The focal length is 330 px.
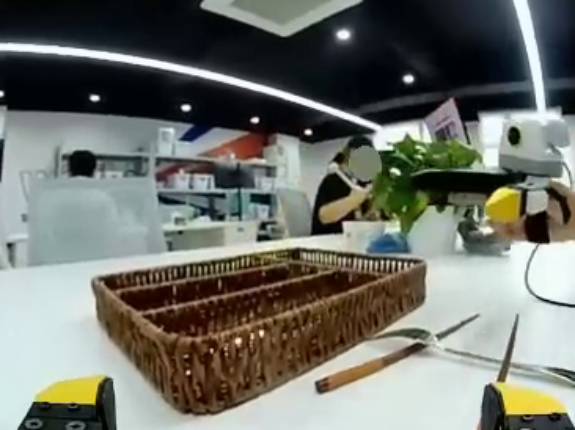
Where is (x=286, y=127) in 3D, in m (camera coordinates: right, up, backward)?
(-0.019, 1.453, -5.431)

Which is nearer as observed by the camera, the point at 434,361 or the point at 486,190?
the point at 434,361

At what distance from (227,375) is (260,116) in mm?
5368

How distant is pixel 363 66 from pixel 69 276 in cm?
402.2

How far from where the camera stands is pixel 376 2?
2447mm

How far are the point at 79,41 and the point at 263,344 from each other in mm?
3824

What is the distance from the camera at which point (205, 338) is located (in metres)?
0.169

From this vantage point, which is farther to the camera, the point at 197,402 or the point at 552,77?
the point at 552,77

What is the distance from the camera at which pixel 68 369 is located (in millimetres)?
194

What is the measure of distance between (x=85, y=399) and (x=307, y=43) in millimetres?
3715

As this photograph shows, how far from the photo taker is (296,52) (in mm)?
3469

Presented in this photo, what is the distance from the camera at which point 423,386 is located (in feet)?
0.647

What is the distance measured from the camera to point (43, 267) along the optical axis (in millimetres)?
481

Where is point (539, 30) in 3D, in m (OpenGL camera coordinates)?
(2.471, 1.873, -2.205)

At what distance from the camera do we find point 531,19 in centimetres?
208.9

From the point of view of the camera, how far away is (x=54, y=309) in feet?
1.006

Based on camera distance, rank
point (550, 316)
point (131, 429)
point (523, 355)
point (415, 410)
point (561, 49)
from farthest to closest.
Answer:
point (561, 49) > point (550, 316) > point (523, 355) > point (415, 410) > point (131, 429)

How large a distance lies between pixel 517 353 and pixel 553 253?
0.635m

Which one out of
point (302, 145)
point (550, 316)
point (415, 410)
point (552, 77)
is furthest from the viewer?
point (302, 145)

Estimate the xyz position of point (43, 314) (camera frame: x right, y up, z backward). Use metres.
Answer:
(-0.276, -0.109, -0.287)

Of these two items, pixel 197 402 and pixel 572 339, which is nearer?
pixel 197 402

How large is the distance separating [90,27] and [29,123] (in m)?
1.949

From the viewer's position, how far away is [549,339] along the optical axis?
0.231 meters
